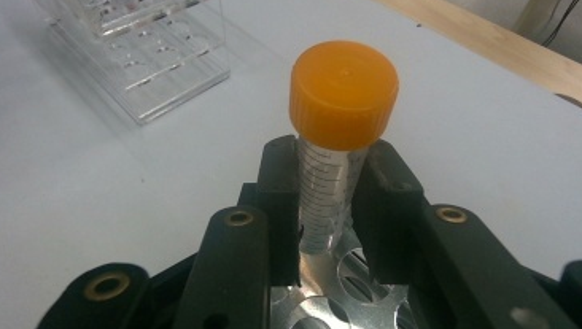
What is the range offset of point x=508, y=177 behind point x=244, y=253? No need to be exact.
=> 0.17 m
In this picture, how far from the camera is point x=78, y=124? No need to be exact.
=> 0.24 m
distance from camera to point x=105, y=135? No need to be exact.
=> 0.24 m
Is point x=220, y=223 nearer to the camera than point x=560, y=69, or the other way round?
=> point x=220, y=223
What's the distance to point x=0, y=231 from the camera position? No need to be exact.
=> 0.20 m
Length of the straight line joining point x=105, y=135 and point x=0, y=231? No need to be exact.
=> 0.08 m
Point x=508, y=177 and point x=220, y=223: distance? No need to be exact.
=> 0.23 m
